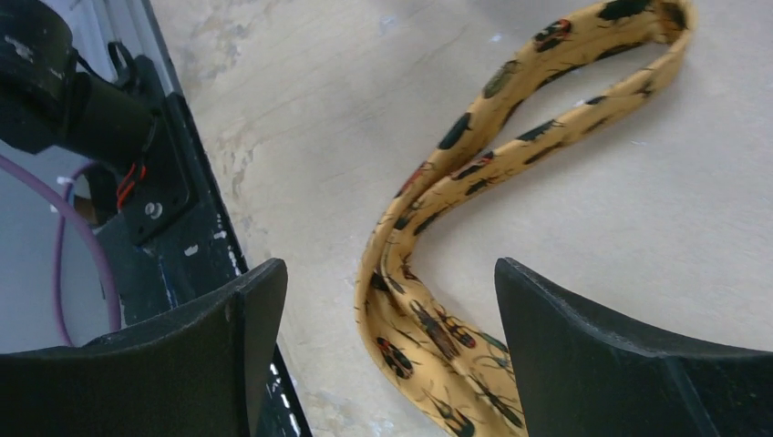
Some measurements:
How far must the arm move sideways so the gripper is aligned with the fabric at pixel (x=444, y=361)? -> My estimate is 1.0 in right.
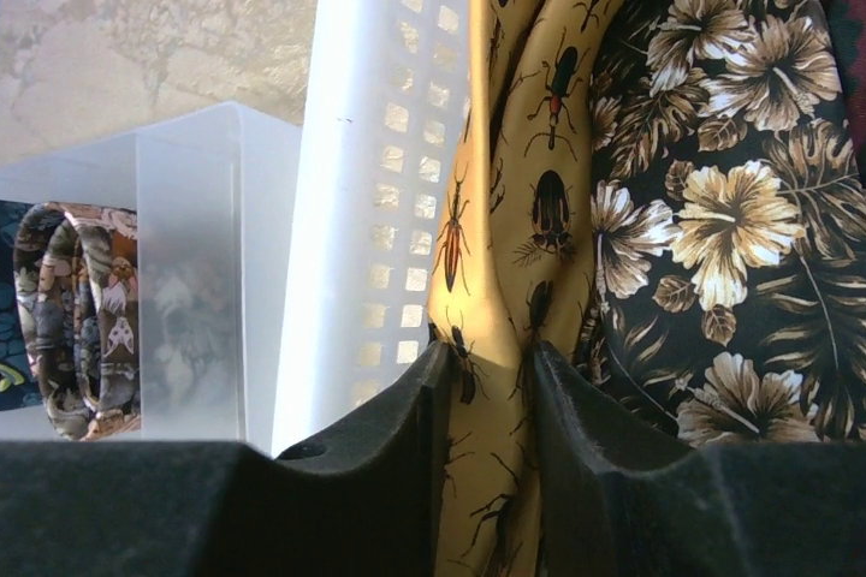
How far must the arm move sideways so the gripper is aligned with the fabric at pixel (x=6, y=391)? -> My estimate is 9.9 in left.
